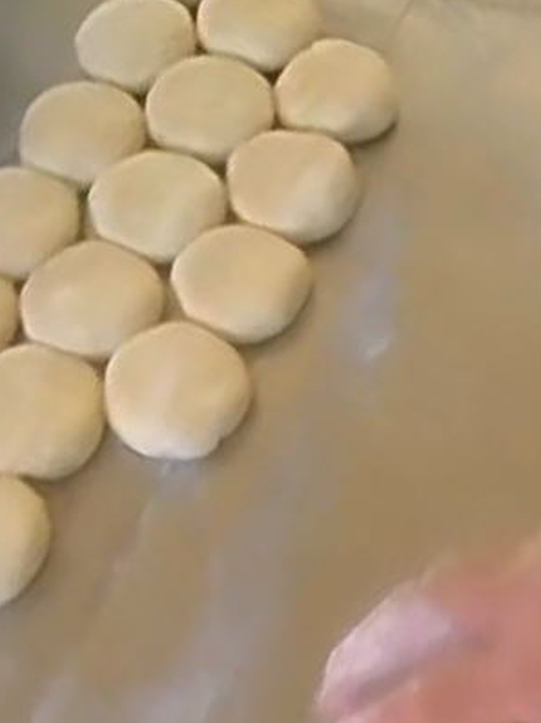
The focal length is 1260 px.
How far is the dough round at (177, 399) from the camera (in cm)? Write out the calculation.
Edge pixels: (104, 390), (252, 390)
Actual size ≈ 6.3 cm
Size in the image = 252 − 104 = 148 px
Depth = focal length × actual size ÷ size in the image = 1260 × 6.3 ÷ 148 = 53.6 cm
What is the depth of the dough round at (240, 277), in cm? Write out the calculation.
Edge pixels: (170, 283), (312, 283)
Actual size ≈ 6.3 cm
Size in the image = 312 − 170 = 142 px
Depth = focal length × actual size ÷ size in the image = 1260 × 6.3 ÷ 142 = 55.9 cm
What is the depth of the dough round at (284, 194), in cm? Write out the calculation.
Edge pixels: (227, 189), (359, 189)
Actual size ≈ 6.2 cm
Size in the image = 359 − 227 = 132 px
Depth = focal length × actual size ÷ size in the image = 1260 × 6.2 ÷ 132 = 59.2 cm
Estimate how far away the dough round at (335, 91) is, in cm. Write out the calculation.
Edge pixels: (274, 92), (396, 92)
Actual size ≈ 5.9 cm
Size in the image = 396 − 274 = 122 px
Depth = focal length × actual size ÷ size in the image = 1260 × 5.9 ÷ 122 = 60.9 cm
